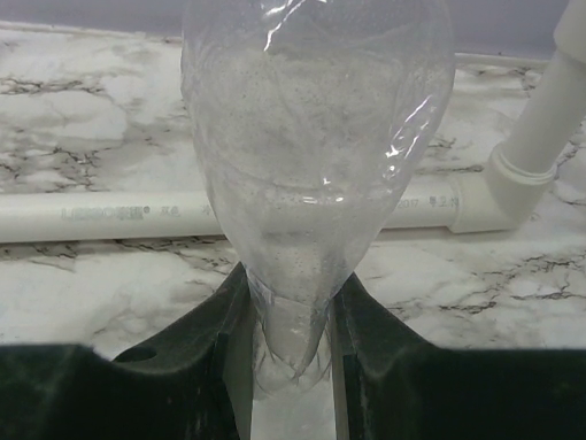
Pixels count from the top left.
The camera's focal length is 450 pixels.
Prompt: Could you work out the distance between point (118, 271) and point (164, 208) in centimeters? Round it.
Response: 4cm

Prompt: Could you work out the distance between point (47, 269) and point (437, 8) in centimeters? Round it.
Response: 34cm

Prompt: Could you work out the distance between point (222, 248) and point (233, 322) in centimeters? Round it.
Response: 16cm

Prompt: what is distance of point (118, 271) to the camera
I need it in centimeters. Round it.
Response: 24cm

